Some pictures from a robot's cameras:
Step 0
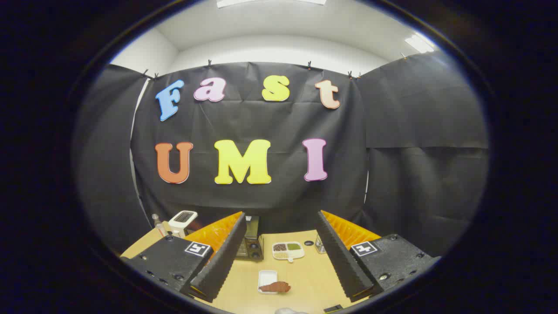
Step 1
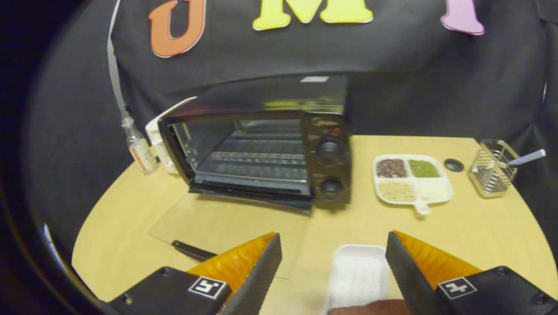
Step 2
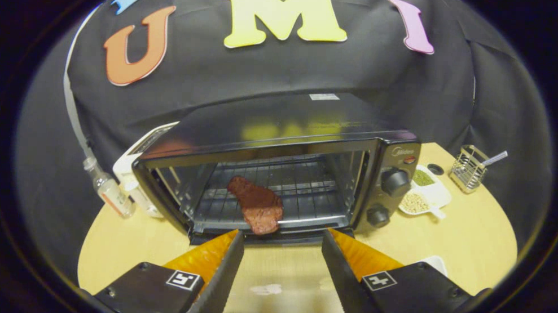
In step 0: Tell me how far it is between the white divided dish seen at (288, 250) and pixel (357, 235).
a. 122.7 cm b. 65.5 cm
b
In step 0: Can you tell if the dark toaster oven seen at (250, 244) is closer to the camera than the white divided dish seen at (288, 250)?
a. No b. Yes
b
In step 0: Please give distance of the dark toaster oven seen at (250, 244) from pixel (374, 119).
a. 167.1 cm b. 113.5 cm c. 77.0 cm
b
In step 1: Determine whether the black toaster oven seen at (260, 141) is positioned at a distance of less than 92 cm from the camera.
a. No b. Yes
b
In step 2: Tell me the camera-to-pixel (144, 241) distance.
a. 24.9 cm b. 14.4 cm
a
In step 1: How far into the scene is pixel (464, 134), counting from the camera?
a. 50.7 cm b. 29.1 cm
a
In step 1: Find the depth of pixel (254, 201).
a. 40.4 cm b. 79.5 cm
a
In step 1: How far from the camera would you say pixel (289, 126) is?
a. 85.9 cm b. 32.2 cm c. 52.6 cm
c
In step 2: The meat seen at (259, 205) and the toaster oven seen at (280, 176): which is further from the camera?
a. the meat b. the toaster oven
b
